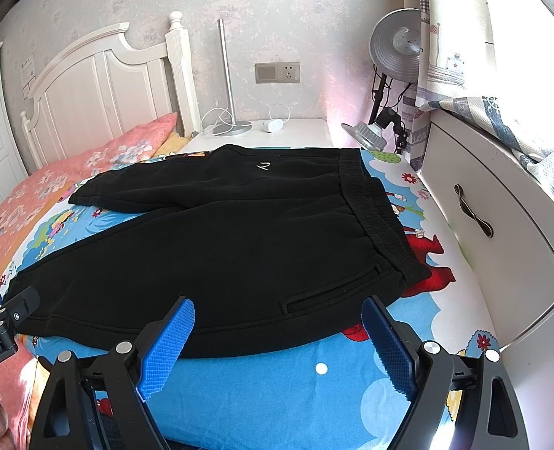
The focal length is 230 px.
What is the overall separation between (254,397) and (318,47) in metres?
1.003

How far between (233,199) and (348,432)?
0.352 meters

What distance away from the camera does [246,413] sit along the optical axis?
0.168 metres

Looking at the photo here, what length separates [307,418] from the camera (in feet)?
0.530

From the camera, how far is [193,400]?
0.176 meters

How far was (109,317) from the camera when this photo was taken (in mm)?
238

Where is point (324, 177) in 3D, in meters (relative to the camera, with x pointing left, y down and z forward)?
(-0.081, -0.081, 0.395)

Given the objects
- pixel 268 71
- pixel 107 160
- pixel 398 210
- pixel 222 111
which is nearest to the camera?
pixel 398 210

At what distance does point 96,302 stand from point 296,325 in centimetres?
28.7

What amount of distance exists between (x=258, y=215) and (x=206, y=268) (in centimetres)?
11.1

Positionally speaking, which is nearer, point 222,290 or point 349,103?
point 222,290

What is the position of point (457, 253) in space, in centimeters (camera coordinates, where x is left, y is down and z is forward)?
(-28.5, 4.0, 29.1)

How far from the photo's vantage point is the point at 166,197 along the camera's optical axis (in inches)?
15.47

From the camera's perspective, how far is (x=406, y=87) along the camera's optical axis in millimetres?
624

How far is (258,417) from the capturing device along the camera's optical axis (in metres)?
0.165

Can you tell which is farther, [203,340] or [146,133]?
[146,133]

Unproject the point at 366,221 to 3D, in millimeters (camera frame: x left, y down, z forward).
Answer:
(-127, -6, 320)

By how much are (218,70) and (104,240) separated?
31.22 inches

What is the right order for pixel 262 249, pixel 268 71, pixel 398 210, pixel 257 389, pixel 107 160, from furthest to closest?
pixel 268 71, pixel 107 160, pixel 398 210, pixel 262 249, pixel 257 389

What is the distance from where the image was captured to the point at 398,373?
6.5 cm

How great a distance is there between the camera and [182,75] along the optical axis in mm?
746

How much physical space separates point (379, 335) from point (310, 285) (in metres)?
0.174

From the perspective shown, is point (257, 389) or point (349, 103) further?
point (349, 103)
